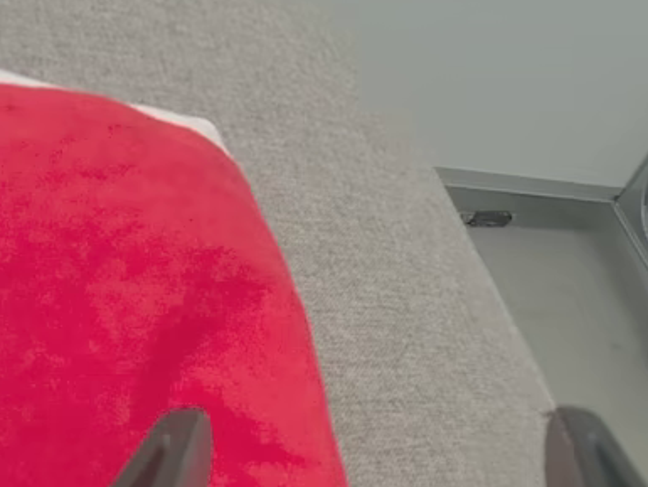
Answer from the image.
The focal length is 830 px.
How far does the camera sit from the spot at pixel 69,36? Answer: around 25.1 centimeters
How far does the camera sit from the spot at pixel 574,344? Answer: around 72.5 centimeters
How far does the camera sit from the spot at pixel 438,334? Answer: around 21.0 centimeters
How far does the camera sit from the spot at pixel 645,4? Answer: around 69.3 centimeters
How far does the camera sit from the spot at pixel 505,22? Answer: around 67.6 centimeters
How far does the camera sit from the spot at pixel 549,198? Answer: around 82.4 centimeters
